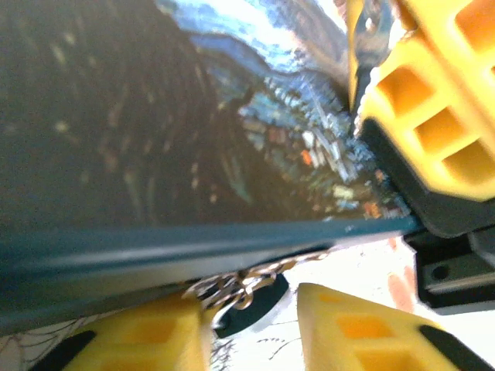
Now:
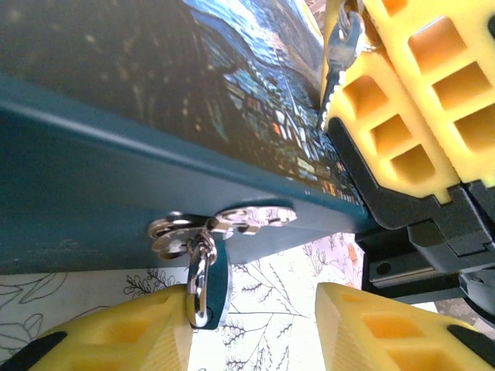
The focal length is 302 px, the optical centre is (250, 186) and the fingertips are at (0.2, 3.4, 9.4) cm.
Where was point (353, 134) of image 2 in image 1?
[392, 135]
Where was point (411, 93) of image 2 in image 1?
[463, 81]
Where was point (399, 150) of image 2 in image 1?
[452, 148]
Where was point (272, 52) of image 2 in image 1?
[290, 56]
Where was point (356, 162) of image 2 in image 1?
[399, 167]
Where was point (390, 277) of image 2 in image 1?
[448, 283]
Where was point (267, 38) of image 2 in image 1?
[283, 40]
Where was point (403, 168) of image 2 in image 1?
[458, 168]
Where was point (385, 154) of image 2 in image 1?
[435, 154]
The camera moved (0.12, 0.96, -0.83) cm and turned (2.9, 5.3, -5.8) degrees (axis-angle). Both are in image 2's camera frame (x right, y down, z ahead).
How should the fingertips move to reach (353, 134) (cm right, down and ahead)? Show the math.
Match in image 1: (392, 135)
Lens distortion: small
With the camera's turn undone = (392, 135) rotated by (-2.9, -5.3, 5.8) degrees = (362, 165)
Parallax in y = 165 − 134 = 31 px
Pixels from centre = 165 − 186 = -21 px
Depth = (focal length × move down − pixels from centre × move ahead) ÷ parallax = (302 × 0.96 − (-21) × (-0.83)) ÷ 31 = (289.92 − 17.43) ÷ 31 = 272.49 ÷ 31 = 8.8 cm
Right of the camera = (x − centre x) × depth ÷ focal length = (353 − 250) × 8.8 ÷ 302 = 3.0 cm
Down from the camera = (y − centre y) × depth ÷ focal length = (134 − 186) × 8.8 ÷ 302 = -1.5 cm
Offset = (right, down, depth) − fingertips = (3.0, -1.5, 8.8) − (0.2, 3.4, 9.4) = (2.8, -4.9, -0.6) cm
Between the fingers? no
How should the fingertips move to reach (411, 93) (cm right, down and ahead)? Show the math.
Match in image 1: (463, 81)
Lens distortion: small
With the camera's turn undone = (463, 81) rotated by (-2.9, -5.3, 5.8) degrees = (429, 122)
Parallax in y = 122 − 93 = 29 px
Pixels from centre = 122 − 186 = -64 px
Depth = (focal length × move down − pixels from centre × move ahead) ÷ parallax = (302 × 0.96 − (-64) × (-0.83)) ÷ 29 = (289.92 − 53.12) ÷ 29 = 236.8 ÷ 29 = 8.2 cm
Right of the camera = (x − centre x) × depth ÷ focal length = (411 − 250) × 8.2 ÷ 302 = 4.4 cm
Down from the camera = (y − centre y) × depth ÷ focal length = (93 − 186) × 8.2 ÷ 302 = -2.5 cm
Offset = (right, down, depth) − fingertips = (4.4, -2.5, 8.2) − (0.2, 3.4, 9.4) = (4.2, -5.9, -1.2) cm
Between the fingers? no
